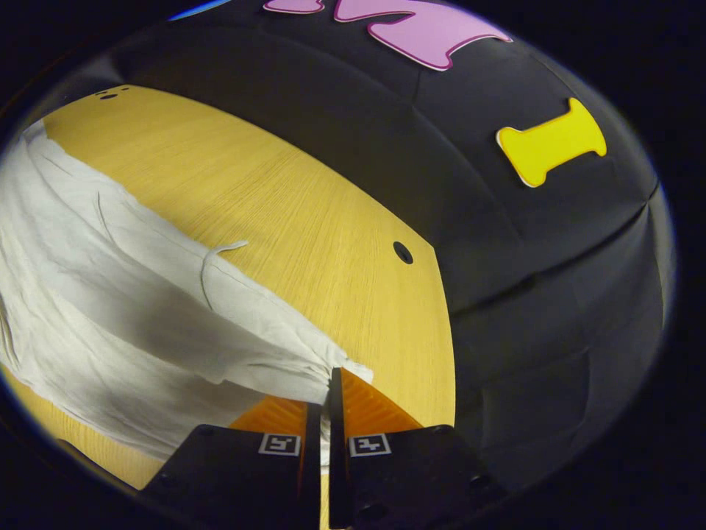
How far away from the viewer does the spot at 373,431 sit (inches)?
About 2.9 in.
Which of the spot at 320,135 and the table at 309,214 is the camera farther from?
The spot at 320,135 sits farther back.
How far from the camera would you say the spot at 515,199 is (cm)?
The camera is 42.3 cm from the spot at 515,199.
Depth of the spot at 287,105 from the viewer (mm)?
Somewhere near 336 mm.
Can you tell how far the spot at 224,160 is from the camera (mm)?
The depth is 277 mm.
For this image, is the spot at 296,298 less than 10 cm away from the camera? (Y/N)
N
